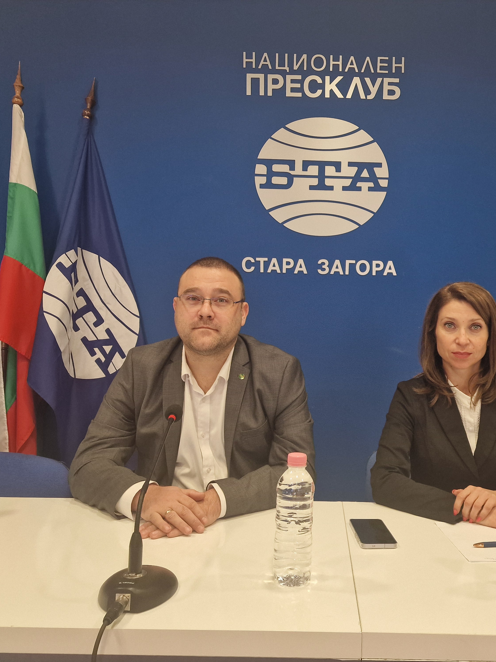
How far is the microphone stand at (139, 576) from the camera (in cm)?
97.5
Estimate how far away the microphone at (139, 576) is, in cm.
97.5
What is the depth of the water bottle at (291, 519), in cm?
98.4
